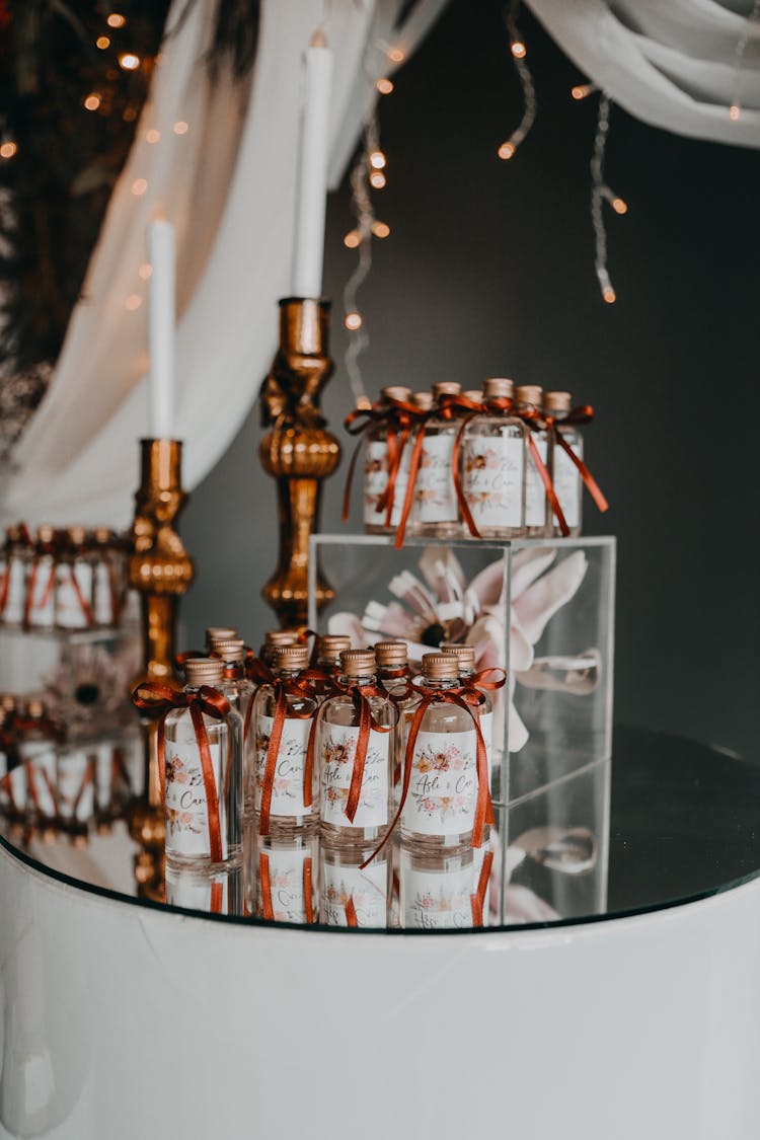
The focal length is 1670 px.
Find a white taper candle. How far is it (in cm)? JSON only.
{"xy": [312, 170], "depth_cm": 111.2}
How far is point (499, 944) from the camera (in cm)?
75.8
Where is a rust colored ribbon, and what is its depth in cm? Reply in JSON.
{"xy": [481, 762], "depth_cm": 84.5}
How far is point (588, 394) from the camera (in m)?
1.424
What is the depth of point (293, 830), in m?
0.886
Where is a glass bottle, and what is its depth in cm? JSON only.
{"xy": [192, 778], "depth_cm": 84.7}
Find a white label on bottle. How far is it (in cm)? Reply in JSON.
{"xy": [190, 800], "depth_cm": 84.9}
